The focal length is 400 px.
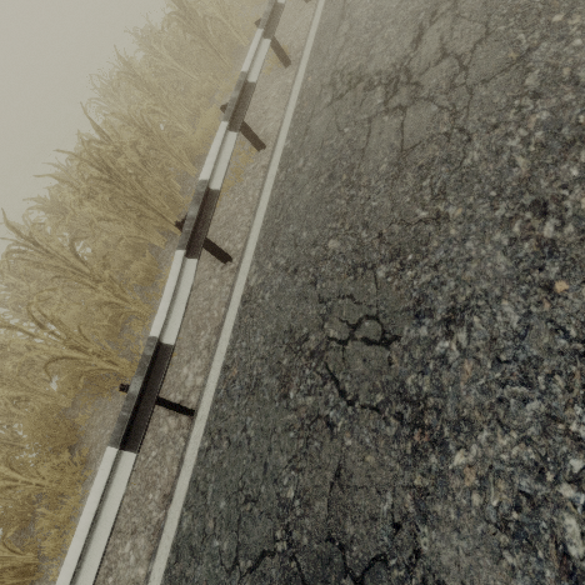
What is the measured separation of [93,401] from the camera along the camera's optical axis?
16.7 feet

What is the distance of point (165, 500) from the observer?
152 inches

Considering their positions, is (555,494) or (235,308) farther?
(235,308)

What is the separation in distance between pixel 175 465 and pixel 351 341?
2223 millimetres

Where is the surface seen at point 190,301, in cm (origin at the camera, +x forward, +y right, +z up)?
(523, -138, -11)

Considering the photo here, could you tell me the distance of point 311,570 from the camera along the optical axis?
2702mm

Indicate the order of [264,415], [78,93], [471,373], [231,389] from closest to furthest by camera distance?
[471,373]
[264,415]
[231,389]
[78,93]

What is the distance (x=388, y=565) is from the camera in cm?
248

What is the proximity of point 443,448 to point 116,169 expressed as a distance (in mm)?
4981

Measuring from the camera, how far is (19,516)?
489 centimetres

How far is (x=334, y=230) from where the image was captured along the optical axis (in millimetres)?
4025

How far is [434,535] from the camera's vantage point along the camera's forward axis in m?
2.42

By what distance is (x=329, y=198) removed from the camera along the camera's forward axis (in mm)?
4299

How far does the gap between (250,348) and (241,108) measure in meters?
3.35

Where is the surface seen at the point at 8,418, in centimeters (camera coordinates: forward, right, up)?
(605, -454, -199)

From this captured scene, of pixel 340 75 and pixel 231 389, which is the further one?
pixel 340 75

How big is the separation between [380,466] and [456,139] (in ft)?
9.15

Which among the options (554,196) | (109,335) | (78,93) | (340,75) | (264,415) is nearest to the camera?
(554,196)

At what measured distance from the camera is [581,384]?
7.77 ft

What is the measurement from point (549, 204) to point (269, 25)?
5.25 meters

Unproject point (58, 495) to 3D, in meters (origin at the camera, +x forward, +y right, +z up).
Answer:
(4.89, -2.96, -2.54)

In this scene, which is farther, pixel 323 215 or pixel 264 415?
pixel 323 215

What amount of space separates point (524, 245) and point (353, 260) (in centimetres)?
131
